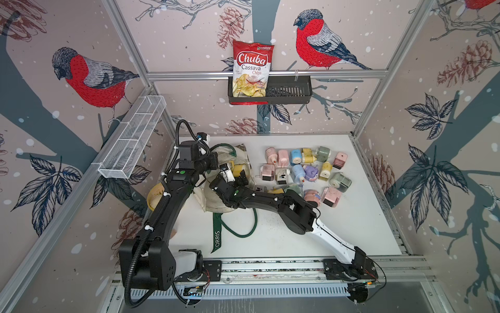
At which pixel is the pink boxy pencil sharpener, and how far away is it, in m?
(332, 196), 0.898 m
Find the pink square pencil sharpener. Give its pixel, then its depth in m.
(339, 159), 1.034 m
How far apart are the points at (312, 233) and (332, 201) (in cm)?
32.5
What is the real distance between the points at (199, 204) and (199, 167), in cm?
27.7
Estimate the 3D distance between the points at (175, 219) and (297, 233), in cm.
38.7
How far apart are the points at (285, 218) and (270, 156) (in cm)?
47.8
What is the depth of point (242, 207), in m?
0.740
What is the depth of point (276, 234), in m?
0.845
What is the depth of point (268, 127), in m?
1.245
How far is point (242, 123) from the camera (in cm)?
122.4
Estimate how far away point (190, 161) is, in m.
0.614
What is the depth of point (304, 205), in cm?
63.1
